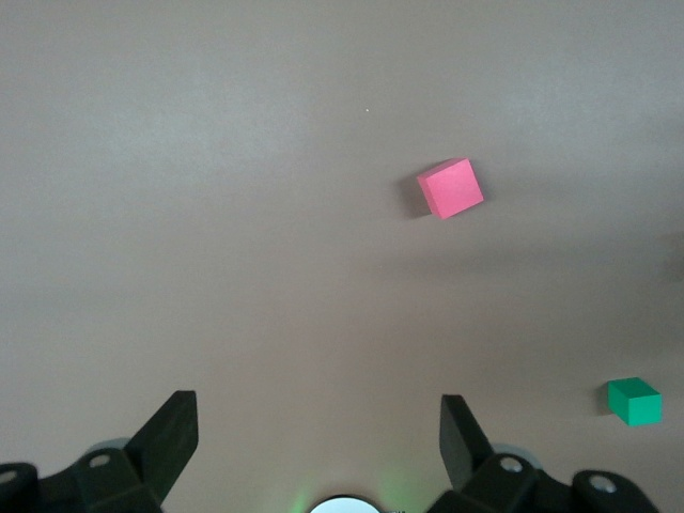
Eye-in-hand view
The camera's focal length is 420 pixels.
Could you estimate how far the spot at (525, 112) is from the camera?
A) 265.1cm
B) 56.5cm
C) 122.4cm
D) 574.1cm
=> B
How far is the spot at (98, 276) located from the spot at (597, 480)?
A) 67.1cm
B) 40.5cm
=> A
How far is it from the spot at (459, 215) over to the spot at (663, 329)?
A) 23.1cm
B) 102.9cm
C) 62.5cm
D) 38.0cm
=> D
